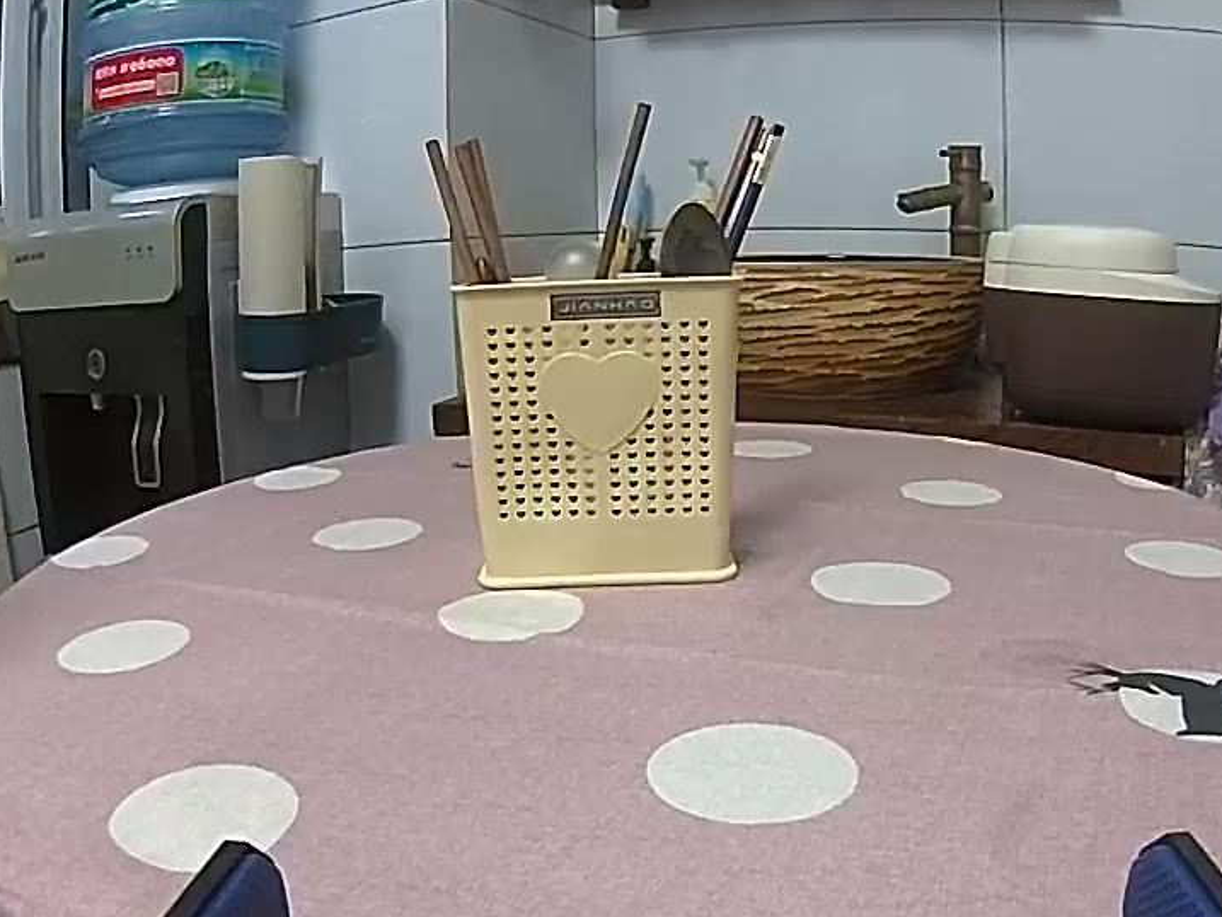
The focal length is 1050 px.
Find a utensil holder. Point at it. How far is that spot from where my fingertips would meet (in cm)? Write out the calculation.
Where the fingertips would meet: pixel (712, 836), depth ≈ 12.9 cm
Utensil holder: pixel (593, 382), depth ≈ 51.3 cm
Ahead = object depth - fingertip depth = 51.3 - 12.9 = 38.4 cm
Right of the fingertips ≈ -5.5 cm
Down from the fingertips ≈ -11.8 cm
Total distance = √(ahead² + right² + down²) = √(38.4² + (-5.5)² + (-11.8)²) = 40.5 cm
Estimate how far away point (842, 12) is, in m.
1.33
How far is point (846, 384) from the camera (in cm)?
107.4
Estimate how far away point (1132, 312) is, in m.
0.87
